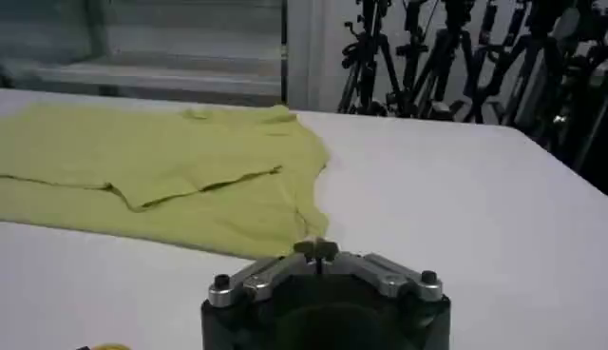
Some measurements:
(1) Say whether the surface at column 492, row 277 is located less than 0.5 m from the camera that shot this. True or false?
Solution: True.
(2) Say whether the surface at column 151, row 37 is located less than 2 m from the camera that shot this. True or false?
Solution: True.
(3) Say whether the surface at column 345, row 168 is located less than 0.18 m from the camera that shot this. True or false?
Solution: False.
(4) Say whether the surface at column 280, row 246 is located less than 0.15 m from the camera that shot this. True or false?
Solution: False.
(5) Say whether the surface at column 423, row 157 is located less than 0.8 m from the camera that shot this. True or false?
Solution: True.
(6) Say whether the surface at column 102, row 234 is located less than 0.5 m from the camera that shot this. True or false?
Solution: True.
